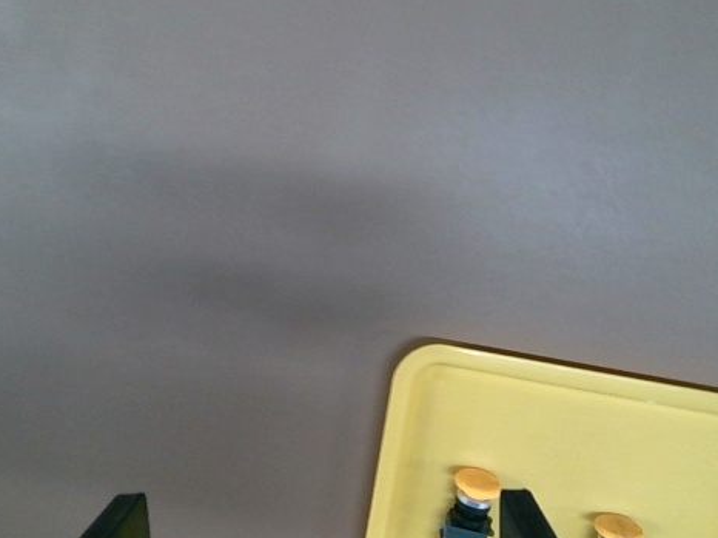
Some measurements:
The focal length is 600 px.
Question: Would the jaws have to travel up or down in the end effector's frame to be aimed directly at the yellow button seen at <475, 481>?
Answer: down

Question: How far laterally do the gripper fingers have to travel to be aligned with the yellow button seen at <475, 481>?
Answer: right 10.3 cm

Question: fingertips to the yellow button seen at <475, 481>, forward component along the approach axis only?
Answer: roughly 30.1 cm

